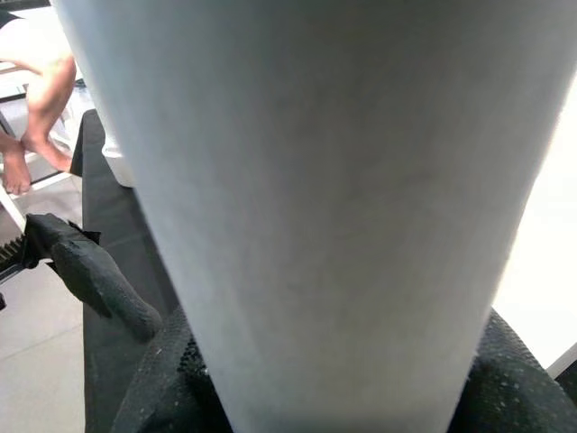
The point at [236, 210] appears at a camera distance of 2 in.
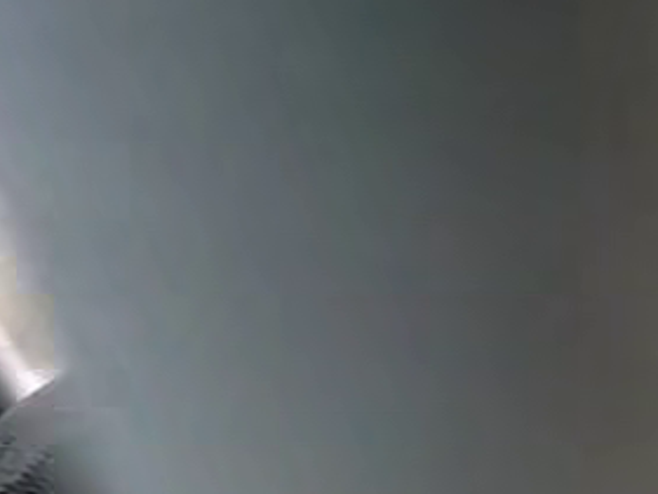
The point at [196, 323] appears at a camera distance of 2 in.
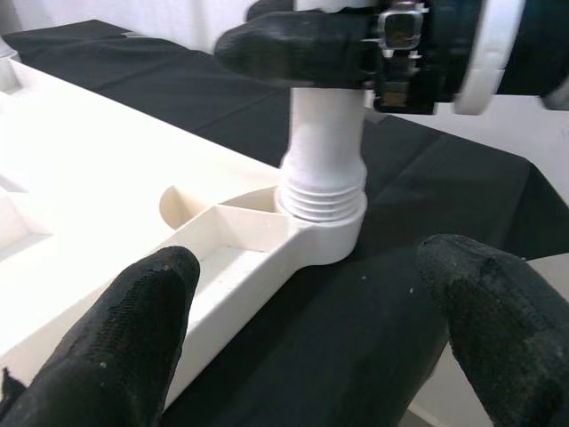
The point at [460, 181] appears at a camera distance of 14 in.
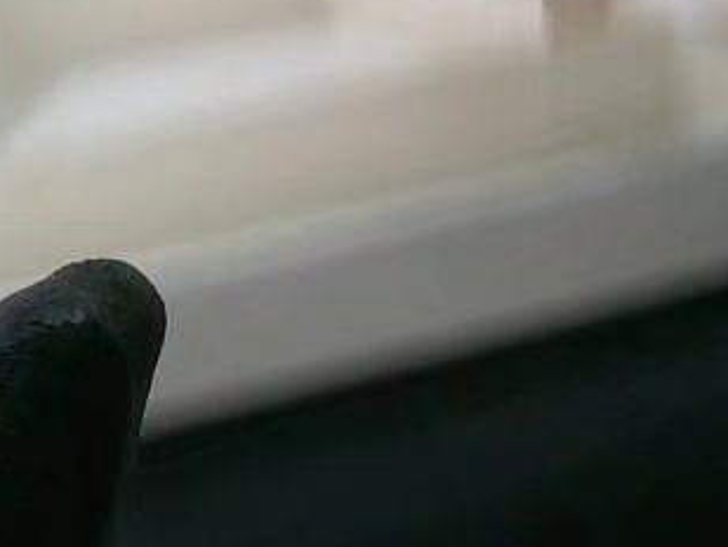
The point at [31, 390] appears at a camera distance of 3 in.
